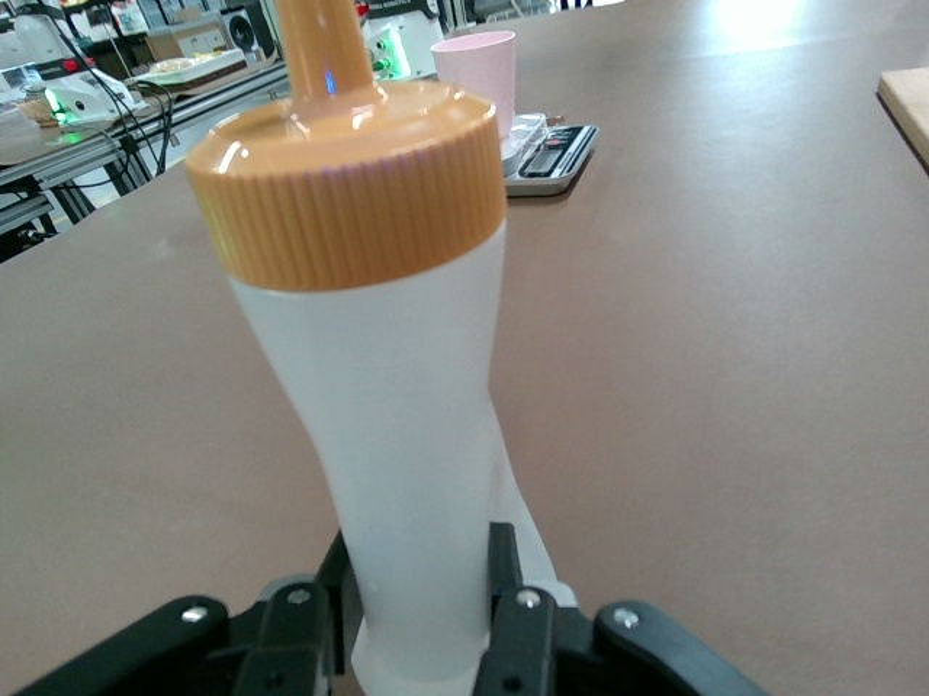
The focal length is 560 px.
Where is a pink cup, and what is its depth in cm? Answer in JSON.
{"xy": [475, 61], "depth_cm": 48.1}
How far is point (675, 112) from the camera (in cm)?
62.1
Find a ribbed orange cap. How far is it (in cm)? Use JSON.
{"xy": [353, 181], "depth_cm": 6.9}
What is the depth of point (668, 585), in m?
0.195
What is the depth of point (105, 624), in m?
0.224
